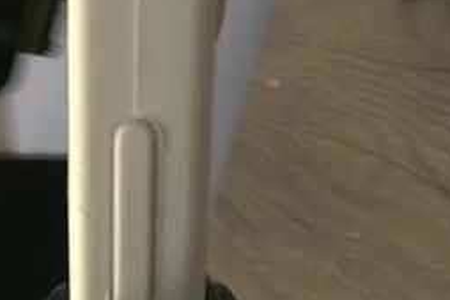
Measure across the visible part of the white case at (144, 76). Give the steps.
Physical size ~ 1.2 cm
Edge pixels: (69, 76), (211, 76)
Size in pixels = 211 - 69 = 142 px
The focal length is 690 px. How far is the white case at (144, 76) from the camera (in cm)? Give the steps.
Depth = focal length * physical size / size in pixels = 690 * 1.2 / 142 = 5.8 cm
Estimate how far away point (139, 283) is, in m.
0.062
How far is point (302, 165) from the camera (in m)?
0.513
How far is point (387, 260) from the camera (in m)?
0.391
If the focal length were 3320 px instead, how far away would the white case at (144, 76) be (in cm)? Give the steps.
Depth = focal length * physical size / size in pixels = 3320 * 1.2 / 142 = 28.1 cm
